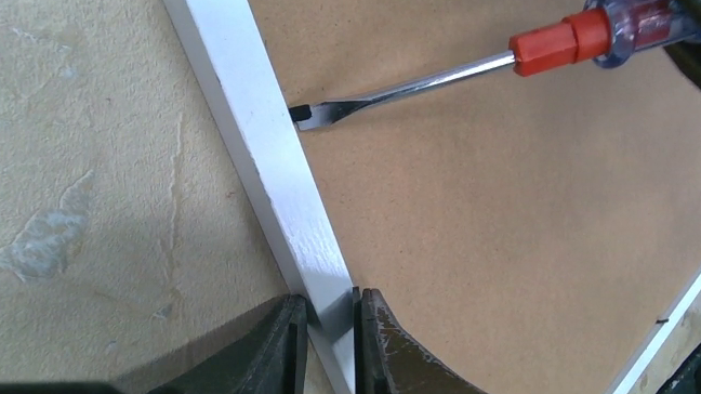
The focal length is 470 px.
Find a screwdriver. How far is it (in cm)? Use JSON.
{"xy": [631, 22], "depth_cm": 11.0}
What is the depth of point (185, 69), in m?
0.121
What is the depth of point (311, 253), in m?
0.143
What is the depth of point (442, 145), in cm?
17.6
